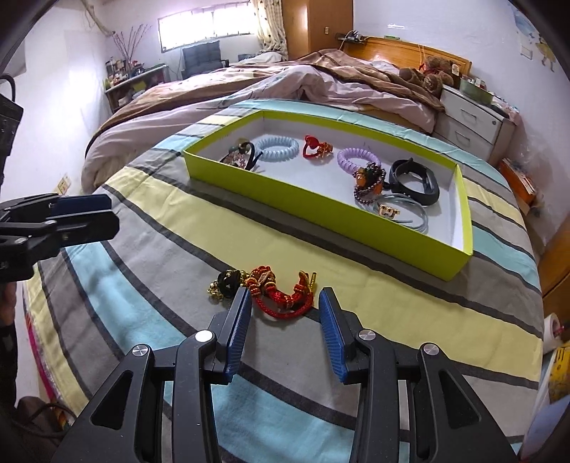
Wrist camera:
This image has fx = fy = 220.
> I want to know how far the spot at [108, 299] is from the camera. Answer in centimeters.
The spot at [108, 299] has a depth from the camera of 13.2 cm.
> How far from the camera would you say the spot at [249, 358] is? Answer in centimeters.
The camera sees the spot at [249, 358] at a depth of 11.1 cm.
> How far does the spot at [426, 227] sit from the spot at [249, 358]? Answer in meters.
Straight-line distance, the spot at [249, 358] to the spot at [426, 227]: 0.176 m.
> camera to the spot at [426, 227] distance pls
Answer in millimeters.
Along the camera's viewing axis, the spot at [426, 227] is 166 mm out.
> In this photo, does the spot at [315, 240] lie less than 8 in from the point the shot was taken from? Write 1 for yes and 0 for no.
1
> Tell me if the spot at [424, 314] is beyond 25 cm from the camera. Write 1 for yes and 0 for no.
0
